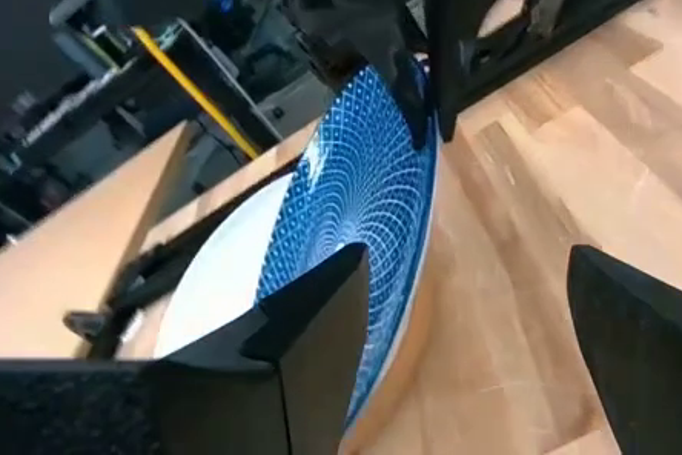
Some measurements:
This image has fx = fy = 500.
[request] Left or right of the gripper: the blue plate located at [367, 194]?
A. right
B. left
[reply] B. left
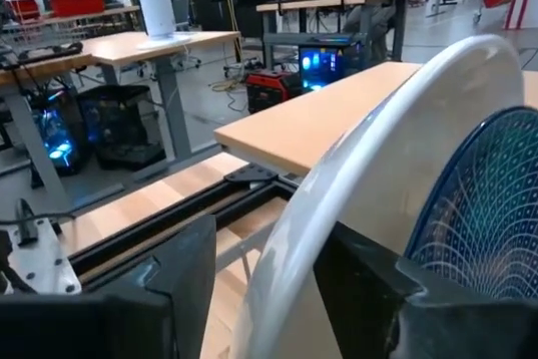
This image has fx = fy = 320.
[request] Left or right of the gripper: the blue plate located at [483, 200]?
A. left
B. right
[reply] B. right
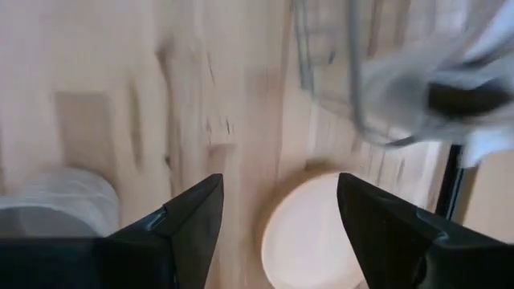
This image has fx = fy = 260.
[request] Left or right of the gripper: the mug located at [48, 201]?
A. right
B. left
[reply] B. left
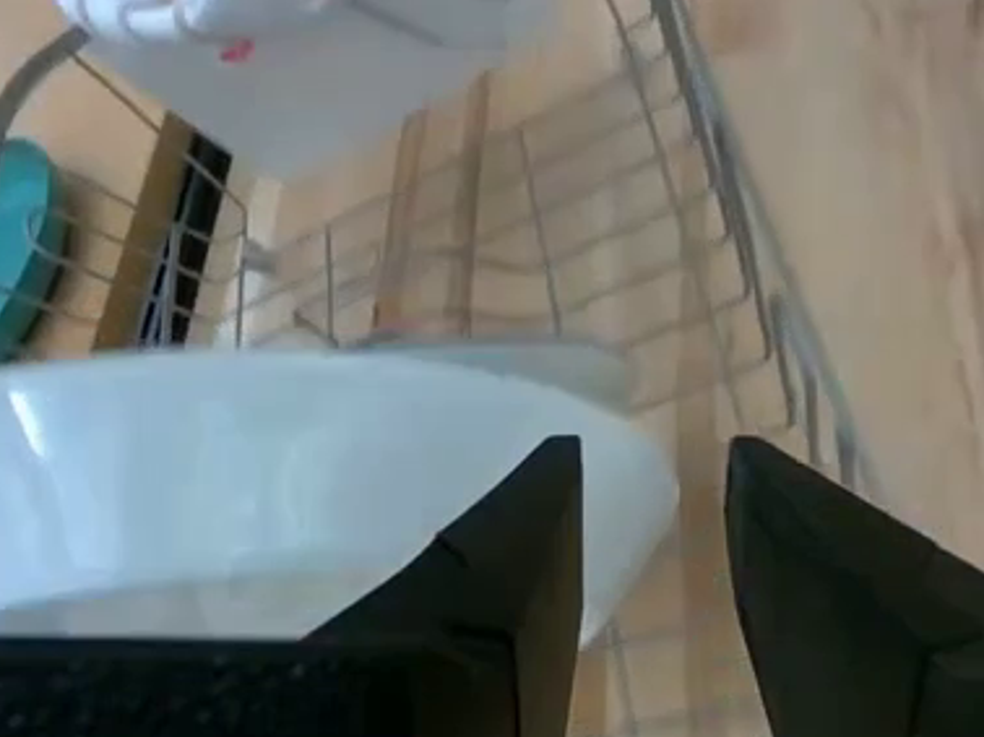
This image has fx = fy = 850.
[request] Left or right of the gripper: the white plate located at [108, 485]?
A. left
B. right
[reply] A. left
